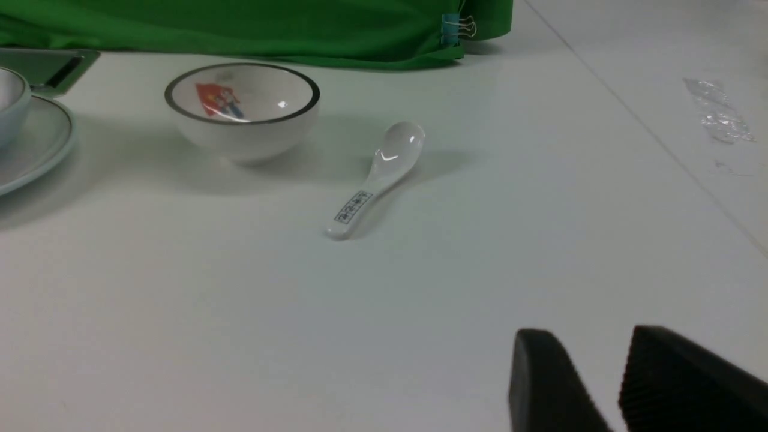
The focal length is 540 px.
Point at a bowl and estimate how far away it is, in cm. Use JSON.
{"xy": [243, 105], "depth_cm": 45.1}
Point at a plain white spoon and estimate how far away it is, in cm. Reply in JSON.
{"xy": [396, 156], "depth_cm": 43.4}
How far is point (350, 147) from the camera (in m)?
0.472
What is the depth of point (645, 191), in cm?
45.5
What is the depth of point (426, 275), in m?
0.345
